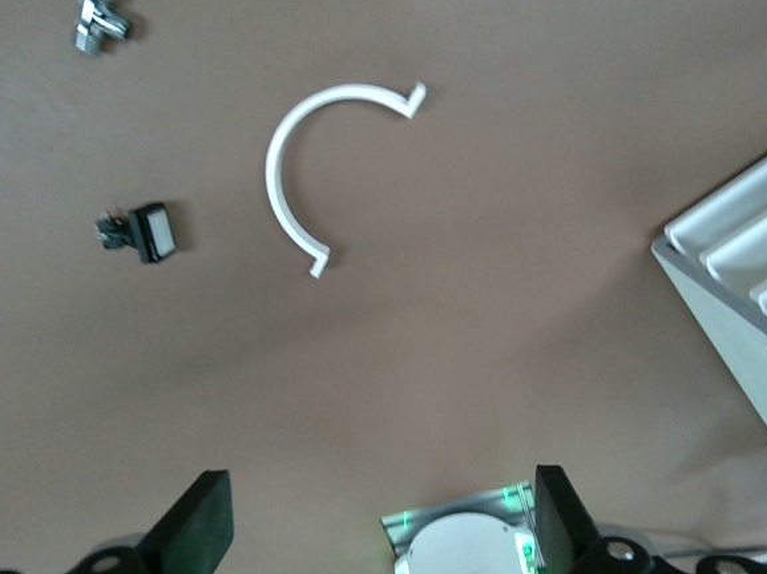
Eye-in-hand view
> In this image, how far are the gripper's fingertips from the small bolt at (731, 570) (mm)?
98 mm
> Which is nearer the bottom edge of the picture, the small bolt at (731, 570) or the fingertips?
The small bolt at (731, 570)
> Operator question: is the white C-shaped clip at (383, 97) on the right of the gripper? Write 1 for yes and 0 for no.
0
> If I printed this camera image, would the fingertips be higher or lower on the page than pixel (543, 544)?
Higher
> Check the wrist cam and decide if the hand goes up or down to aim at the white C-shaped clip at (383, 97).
Up
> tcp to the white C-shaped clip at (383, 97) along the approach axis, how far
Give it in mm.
288 mm
